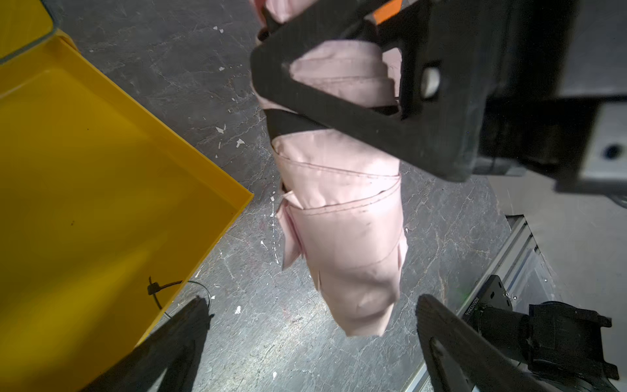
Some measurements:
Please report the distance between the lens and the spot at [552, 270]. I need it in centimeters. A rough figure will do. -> 54 cm.
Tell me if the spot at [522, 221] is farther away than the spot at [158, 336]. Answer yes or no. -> Yes.
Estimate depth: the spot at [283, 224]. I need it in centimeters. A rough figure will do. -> 10 cm.
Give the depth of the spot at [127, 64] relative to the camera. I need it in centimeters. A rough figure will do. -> 22 cm.
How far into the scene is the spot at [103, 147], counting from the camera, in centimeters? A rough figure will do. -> 20 cm.
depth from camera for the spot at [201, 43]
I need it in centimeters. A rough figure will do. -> 26 cm.
